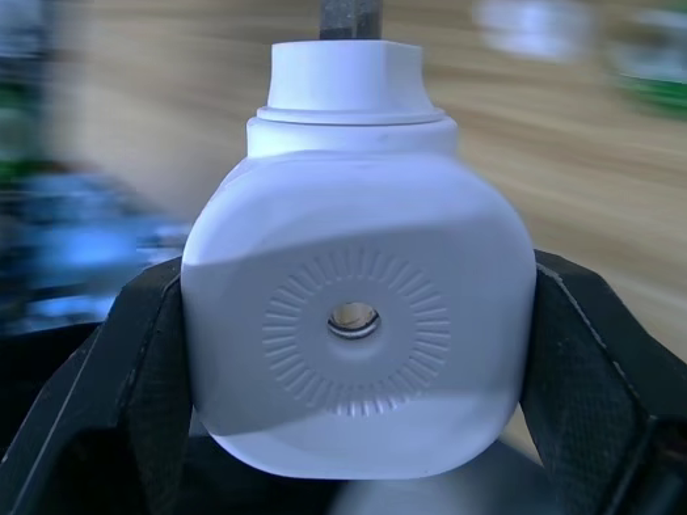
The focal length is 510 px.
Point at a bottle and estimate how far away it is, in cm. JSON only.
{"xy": [358, 270], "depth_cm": 7.8}
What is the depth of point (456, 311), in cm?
7.9
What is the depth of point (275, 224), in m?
0.075
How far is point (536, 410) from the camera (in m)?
0.081
